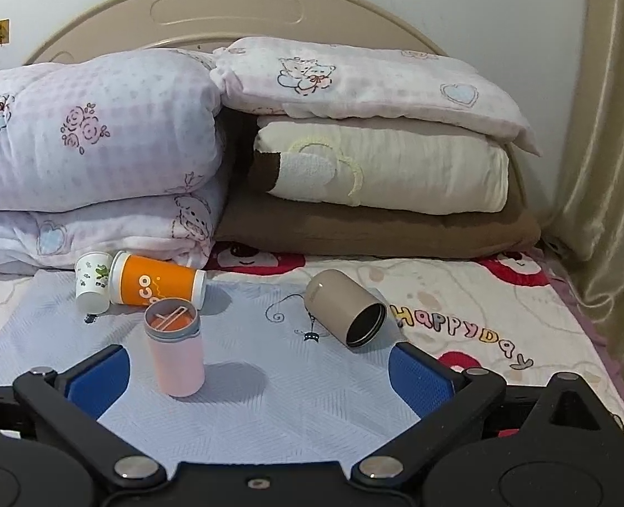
### Locate the tilted small white printed cup and estimate the distance from the camera (millimeters).
(x=93, y=280), 549 mm

### The pink cup is how far from the camera (millimeters)? Roughly is fine. Use a full sentence.
The pink cup lies at roughly 408 mm from the camera.

### headboard visible? (Y/N)
Y

### Camera-to-orange cup range (millimeters)? Roughly is fine. Use a full sentence.
From where the picture was taken, the orange cup is about 555 mm away.

